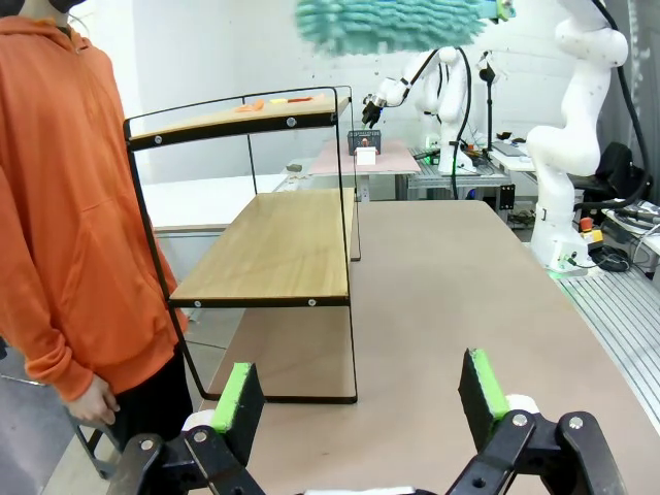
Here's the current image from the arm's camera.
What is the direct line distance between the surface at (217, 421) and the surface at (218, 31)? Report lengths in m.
Around 3.323 m.
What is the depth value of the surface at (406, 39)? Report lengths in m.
About 0.342 m.
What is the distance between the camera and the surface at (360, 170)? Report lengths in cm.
Somewhere near 198.0 cm.
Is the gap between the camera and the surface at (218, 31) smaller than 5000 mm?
Yes
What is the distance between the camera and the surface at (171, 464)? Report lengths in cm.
Maybe 8.7 cm.
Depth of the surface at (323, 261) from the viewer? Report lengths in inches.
The camera is 17.5 in from the surface at (323, 261).
